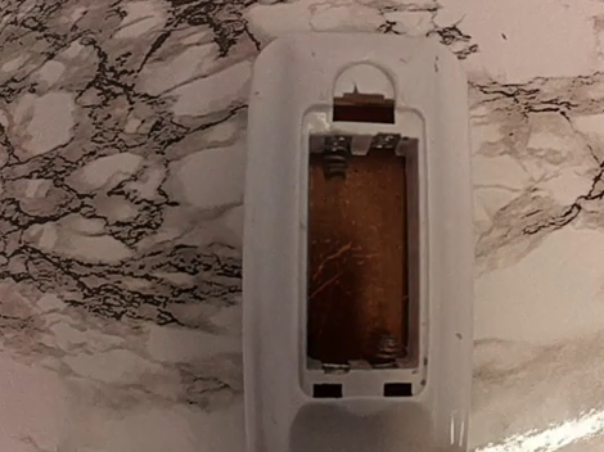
Can you tell me whether the point at (153, 420) or the point at (454, 168) is closer to the camera?
point at (454, 168)
Can you tell me whether the point at (568, 320) or the white remote control seen at (357, 108) is closer to the camera?
white remote control seen at (357, 108)
Can you tell me whether the point at (363, 5) or the point at (316, 209) is closer to the camera?
point at (316, 209)
Find the depth of the point at (120, 307). Answer in centimeters. Leave out the unit.
11.8
What's the as-the-crow-flies distance from the white remote control seen at (357, 108) to the point at (454, 168), in centimeters? Leave out the unit.
2.4
Distance, the point at (153, 420) to the point at (568, 320), in centimeters? Leave out the unit.
12.6
Find the distance between the point at (517, 297) and the camera. Answer in centimeters. Leave out the unit.
10.9
